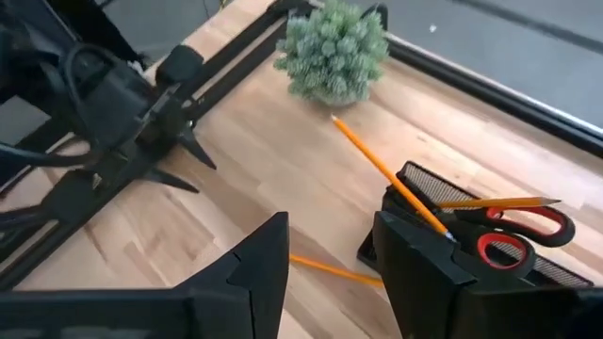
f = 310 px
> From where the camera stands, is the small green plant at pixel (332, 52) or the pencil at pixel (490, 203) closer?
the pencil
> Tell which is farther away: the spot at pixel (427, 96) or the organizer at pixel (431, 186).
the spot at pixel (427, 96)
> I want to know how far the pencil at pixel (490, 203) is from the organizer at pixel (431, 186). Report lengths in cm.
5.6 centimeters
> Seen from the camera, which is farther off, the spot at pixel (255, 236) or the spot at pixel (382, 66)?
the spot at pixel (382, 66)
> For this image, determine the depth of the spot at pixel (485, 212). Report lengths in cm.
28.0 centimeters
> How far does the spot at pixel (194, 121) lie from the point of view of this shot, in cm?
50.9 centimeters
